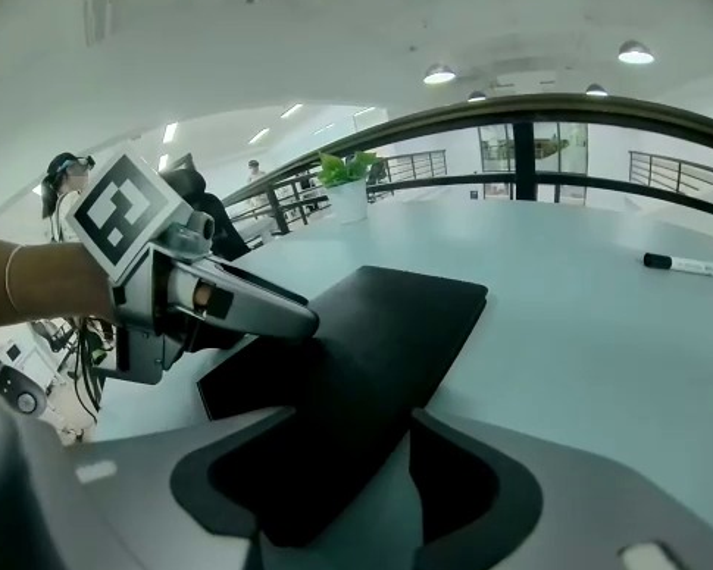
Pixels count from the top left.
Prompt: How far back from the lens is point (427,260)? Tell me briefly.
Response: Estimated at 283 millimetres.

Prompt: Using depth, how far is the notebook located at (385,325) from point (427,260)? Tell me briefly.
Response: ~168 millimetres

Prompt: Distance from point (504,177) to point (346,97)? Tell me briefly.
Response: Straight line: 4080 millimetres.

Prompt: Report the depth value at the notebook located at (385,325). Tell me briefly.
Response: The depth is 143 millimetres.

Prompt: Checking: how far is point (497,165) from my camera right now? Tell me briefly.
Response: It's roughly 5349 millimetres from the lens.

